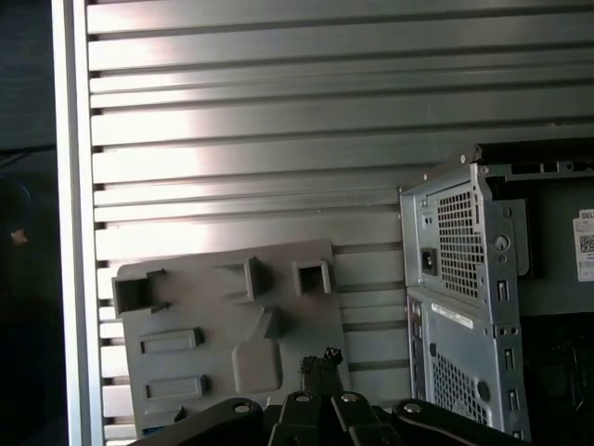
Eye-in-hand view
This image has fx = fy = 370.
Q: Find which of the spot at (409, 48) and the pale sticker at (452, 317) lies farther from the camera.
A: the spot at (409, 48)
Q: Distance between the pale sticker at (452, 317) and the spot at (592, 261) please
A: 8.8cm
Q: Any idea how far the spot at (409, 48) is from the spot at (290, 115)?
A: 14.3cm
